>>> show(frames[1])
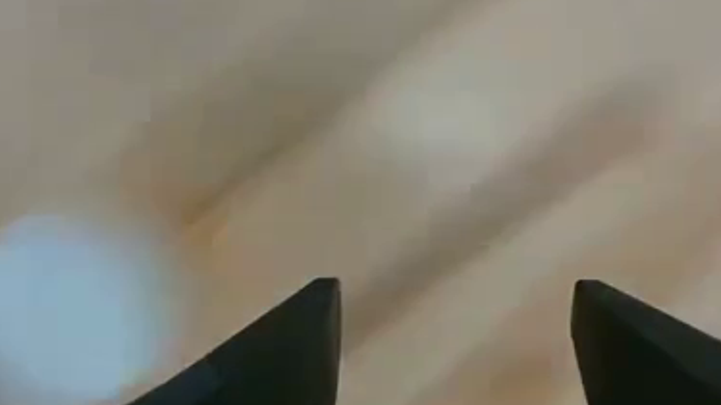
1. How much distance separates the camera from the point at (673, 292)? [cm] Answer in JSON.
{"estimate_cm": 23.8}
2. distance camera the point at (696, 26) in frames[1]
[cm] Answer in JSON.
{"estimate_cm": 22.5}
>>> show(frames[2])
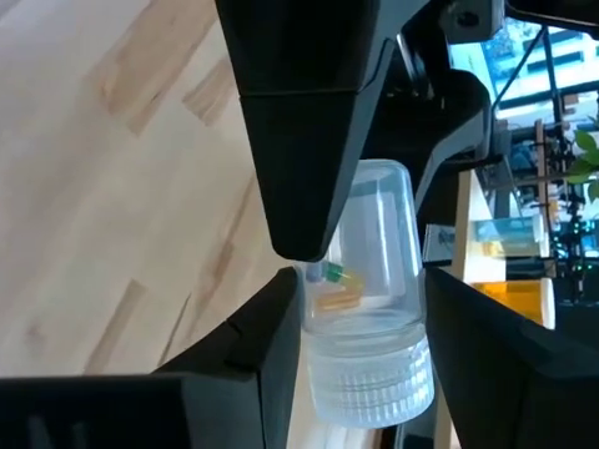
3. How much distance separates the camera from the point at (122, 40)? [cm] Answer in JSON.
{"estimate_cm": 26.8}
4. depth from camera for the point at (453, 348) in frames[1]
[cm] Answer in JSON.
{"estimate_cm": 22.9}
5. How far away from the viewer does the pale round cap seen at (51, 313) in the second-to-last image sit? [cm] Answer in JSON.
{"estimate_cm": 20.8}
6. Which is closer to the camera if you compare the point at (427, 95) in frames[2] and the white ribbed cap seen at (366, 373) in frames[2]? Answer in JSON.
{"estimate": "white ribbed cap seen at (366, 373) in frames[2]"}
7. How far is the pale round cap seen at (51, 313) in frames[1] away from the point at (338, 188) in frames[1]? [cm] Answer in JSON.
{"estimate_cm": 10.1}
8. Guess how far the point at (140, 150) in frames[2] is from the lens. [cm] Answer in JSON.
{"estimate_cm": 27.2}
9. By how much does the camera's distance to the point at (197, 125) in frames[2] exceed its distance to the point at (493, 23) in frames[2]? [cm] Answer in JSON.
{"estimate_cm": 17.8}
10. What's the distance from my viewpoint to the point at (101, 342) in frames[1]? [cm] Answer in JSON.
{"estimate_cm": 21.1}
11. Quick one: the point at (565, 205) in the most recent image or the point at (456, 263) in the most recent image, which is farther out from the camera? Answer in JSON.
{"estimate": "point at (565, 205) in the most recent image"}
